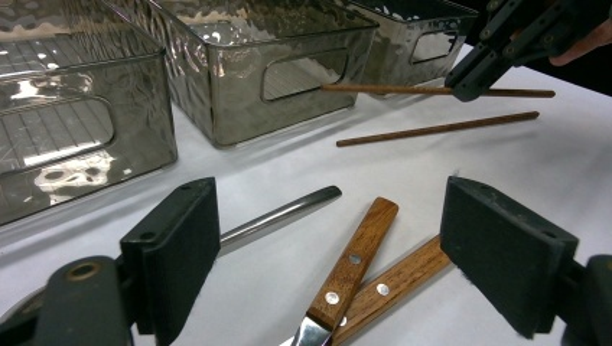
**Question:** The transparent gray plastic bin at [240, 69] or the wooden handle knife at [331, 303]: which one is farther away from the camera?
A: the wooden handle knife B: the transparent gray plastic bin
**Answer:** B

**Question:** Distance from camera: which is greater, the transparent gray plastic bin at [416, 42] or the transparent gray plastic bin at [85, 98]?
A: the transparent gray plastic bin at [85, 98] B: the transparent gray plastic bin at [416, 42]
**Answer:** B

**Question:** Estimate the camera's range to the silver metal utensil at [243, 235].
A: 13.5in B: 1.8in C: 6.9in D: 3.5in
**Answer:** C

